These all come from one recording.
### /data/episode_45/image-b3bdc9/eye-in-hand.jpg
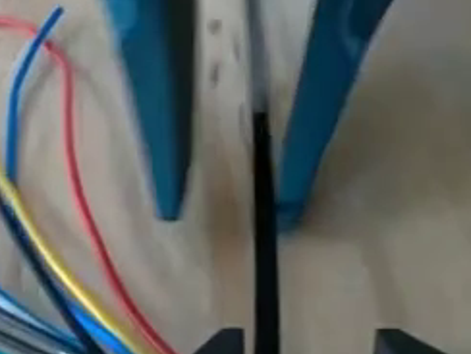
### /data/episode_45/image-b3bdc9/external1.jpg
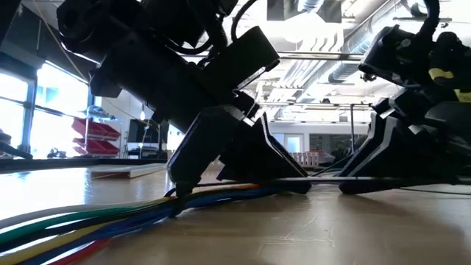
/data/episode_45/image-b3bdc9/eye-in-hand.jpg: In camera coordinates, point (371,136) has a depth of 147mm.
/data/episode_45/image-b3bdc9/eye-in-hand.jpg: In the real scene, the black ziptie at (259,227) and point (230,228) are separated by 8mm, point to point.
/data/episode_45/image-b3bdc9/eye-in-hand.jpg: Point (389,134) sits 146mm from the camera.
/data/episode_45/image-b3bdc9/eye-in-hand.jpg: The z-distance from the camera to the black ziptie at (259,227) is 137mm.
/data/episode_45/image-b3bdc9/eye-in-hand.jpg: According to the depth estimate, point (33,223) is 162mm from the camera.
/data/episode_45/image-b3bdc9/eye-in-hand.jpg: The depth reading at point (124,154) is 169mm.
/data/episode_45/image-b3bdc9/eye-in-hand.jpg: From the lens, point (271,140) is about 156mm away.
